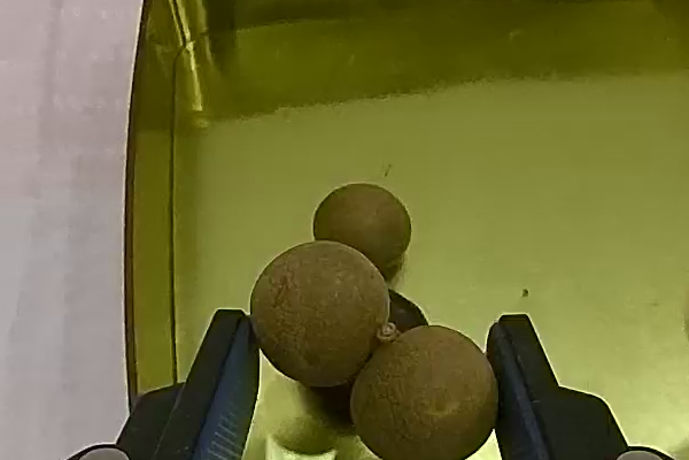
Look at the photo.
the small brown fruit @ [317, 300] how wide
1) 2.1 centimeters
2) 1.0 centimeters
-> 1
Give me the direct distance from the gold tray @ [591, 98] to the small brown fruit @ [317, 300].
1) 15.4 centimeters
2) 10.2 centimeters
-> 1
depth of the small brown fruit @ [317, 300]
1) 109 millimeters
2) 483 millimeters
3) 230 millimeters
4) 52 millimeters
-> 1
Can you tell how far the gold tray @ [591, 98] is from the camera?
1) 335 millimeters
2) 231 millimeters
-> 2
